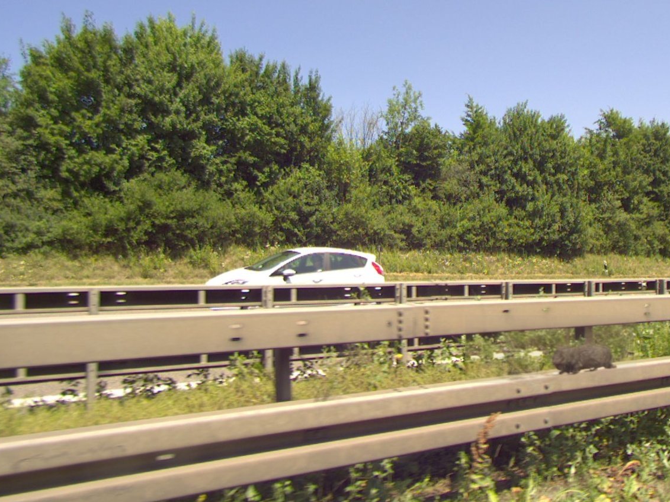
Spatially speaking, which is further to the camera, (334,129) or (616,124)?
(616,124)

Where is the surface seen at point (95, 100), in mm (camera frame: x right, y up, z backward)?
(-10160, 6194, -25926)

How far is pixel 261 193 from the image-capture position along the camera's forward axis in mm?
28573

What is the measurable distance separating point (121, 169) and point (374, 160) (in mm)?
12981

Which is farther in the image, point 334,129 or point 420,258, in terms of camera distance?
point 334,129

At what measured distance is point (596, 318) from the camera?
381cm

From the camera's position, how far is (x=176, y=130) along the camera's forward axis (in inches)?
1081

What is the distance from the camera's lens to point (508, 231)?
3361 cm

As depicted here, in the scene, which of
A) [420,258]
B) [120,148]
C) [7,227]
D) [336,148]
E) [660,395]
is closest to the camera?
[660,395]

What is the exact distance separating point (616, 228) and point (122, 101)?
3131cm

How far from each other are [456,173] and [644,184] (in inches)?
595

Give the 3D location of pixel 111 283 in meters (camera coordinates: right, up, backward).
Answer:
(-1.73, -0.24, -4.74)

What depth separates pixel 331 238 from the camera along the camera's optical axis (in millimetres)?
29596

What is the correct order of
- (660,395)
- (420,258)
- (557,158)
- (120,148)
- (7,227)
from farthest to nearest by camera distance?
1. (557,158)
2. (120,148)
3. (7,227)
4. (420,258)
5. (660,395)

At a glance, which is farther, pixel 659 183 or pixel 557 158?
pixel 659 183

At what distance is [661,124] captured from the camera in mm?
40855

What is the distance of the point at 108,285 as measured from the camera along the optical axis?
15.2 ft

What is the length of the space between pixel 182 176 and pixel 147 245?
3495 mm

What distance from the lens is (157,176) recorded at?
25.5 m

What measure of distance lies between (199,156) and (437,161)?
1402 cm

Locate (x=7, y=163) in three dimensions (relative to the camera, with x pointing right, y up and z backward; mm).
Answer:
(-12679, 3306, -23980)

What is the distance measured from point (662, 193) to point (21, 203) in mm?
39478

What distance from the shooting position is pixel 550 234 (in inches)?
1369
